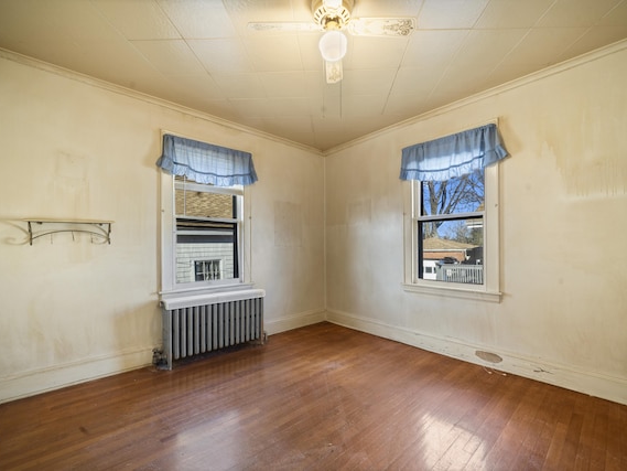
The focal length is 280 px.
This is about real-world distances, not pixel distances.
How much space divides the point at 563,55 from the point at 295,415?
3.67 meters

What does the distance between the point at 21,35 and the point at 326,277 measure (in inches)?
161

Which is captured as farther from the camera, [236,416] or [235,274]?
[235,274]

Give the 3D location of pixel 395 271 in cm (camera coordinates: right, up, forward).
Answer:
(109, -48, 373)

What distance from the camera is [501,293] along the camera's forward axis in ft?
9.07

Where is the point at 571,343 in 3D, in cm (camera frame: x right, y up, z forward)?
(225, -94, 237)

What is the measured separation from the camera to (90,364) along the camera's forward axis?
278cm

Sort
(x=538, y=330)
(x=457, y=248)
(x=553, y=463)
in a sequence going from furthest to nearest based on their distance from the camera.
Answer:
(x=457, y=248)
(x=538, y=330)
(x=553, y=463)

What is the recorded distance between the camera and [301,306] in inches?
174

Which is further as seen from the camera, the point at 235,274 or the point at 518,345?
the point at 235,274

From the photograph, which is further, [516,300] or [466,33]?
[516,300]

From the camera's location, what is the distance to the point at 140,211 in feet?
10.1

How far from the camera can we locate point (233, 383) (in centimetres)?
267

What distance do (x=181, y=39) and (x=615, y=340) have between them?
418 cm

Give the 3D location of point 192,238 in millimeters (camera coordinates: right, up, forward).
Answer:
(-1447, -38, 3500)

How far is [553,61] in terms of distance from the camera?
240 centimetres

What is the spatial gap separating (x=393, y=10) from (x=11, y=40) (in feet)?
9.59

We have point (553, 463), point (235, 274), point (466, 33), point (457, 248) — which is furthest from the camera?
point (235, 274)

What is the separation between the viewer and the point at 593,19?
6.35ft

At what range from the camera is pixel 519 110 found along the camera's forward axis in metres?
2.69

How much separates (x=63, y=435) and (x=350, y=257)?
339cm

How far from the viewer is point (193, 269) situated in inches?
137

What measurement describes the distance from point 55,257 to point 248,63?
2424mm
